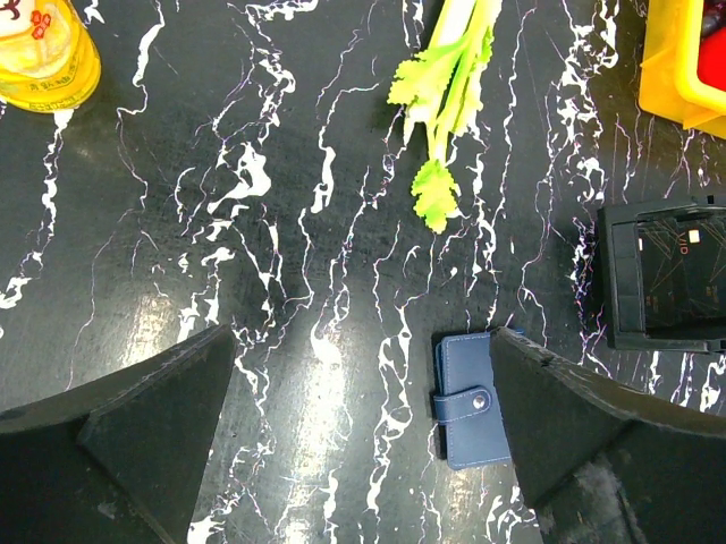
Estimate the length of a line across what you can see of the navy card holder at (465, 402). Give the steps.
Physical span ≈ 10.2 cm
Edges: (456, 336), (478, 465)
Span in pixels = √((478 − 456)² + (465 − 336)²) = 131 px
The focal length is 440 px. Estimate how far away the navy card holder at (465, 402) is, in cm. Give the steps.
Depth = focal length × physical span ÷ span in pixels = 440 × 10.2 ÷ 131 = 34.3 cm
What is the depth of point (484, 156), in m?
0.375
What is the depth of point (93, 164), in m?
0.293
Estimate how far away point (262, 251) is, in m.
0.320
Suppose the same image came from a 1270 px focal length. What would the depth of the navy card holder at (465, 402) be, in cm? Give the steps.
Depth = focal length × physical span ÷ span in pixels = 1270 × 10.2 ÷ 131 = 98.9 cm
